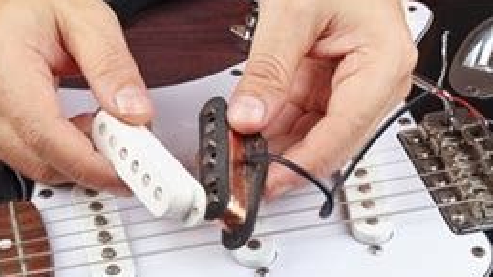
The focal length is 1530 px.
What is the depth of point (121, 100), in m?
0.743
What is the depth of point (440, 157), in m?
0.844
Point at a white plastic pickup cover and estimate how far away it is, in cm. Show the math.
Pixel: (150, 170)
Edge pixels: (96, 117), (201, 218)
Size in pixels = √((201 - 96)² + (218 - 117)²) = 146 px
Actual size ≈ 6.9 cm
Distance from the camera = focal length · actual size / size in pixels = 1530 · 6.9 / 146 = 72.3 cm
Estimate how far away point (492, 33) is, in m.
0.921
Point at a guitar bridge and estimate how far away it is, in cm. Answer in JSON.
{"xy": [469, 172], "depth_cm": 83.4}
